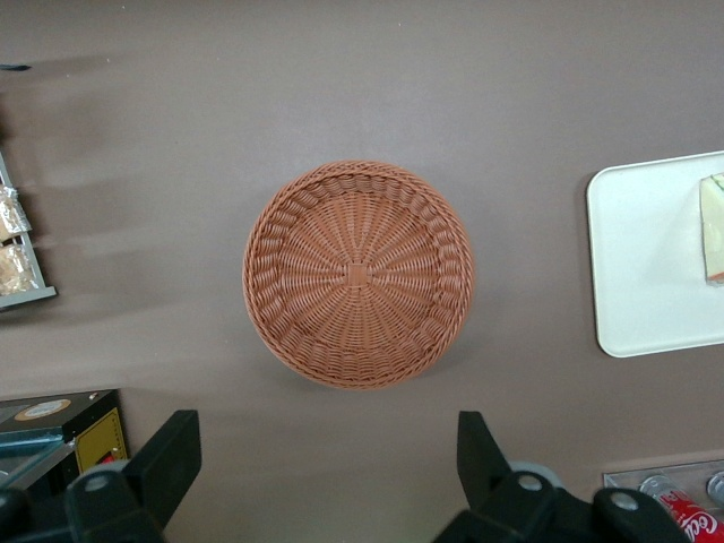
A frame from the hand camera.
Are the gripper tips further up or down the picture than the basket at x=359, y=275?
down
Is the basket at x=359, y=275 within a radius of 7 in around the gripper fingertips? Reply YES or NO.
NO
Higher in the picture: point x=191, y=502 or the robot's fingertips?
the robot's fingertips
